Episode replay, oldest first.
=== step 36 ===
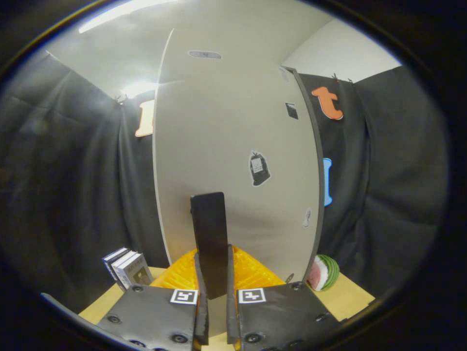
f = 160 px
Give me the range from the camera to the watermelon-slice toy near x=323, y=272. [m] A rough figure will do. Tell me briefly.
Somewhere near 0.46 m.

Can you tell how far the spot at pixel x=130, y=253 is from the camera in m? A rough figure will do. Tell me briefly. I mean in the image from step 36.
0.47 m or so.

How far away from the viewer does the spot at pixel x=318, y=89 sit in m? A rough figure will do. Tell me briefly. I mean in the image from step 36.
Maybe 0.77 m.

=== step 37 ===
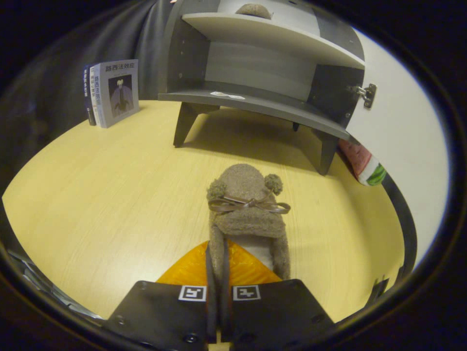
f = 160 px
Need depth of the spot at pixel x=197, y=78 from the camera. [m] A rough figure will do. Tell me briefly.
Somewhere near 0.31 m.

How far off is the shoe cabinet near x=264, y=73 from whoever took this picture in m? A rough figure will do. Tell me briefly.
The depth is 0.40 m.

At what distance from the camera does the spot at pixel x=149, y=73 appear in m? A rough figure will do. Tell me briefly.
Maybe 0.59 m.

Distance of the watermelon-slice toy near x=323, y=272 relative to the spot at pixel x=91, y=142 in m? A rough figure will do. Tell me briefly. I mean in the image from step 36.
1.40 m

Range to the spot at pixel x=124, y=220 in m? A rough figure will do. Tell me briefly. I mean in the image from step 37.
0.17 m or so.

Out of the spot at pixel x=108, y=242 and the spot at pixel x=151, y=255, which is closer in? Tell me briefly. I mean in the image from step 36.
The closer one is the spot at pixel x=108, y=242.

